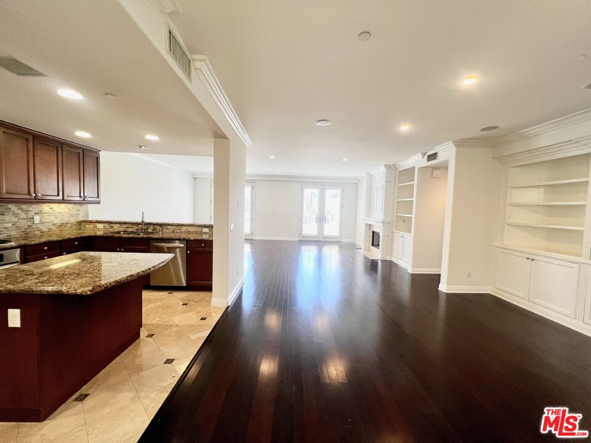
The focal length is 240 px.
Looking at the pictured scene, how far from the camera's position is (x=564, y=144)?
3246 mm

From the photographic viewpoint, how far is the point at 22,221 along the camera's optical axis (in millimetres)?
3592

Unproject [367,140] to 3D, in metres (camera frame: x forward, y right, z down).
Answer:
(4.32, 1.31, -1.46)

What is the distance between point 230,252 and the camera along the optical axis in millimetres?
3543

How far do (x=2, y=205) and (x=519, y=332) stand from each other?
23.1ft

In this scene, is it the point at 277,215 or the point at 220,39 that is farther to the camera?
the point at 277,215

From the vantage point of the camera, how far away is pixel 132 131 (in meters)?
3.28

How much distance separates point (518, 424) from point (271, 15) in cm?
325

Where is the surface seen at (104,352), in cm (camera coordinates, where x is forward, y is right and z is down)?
(212, -169, 116)

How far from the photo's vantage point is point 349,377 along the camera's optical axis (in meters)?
2.09

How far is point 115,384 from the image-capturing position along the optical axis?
194cm

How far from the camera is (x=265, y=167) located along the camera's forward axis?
7.96 meters

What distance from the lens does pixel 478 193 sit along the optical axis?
4.26 metres

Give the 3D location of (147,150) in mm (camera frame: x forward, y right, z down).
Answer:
(4469, -2766, -1328)

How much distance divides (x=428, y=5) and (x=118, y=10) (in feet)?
5.62

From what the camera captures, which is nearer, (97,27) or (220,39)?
(97,27)

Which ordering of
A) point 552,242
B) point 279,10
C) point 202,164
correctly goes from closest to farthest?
point 279,10
point 552,242
point 202,164

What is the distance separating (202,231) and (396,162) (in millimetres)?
5115

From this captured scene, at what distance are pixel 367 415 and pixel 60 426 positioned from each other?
80.4 inches

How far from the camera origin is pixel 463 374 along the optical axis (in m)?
2.18

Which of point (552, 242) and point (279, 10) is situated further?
point (552, 242)

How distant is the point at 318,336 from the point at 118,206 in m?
5.68

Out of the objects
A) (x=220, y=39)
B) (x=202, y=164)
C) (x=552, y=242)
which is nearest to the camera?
(x=220, y=39)
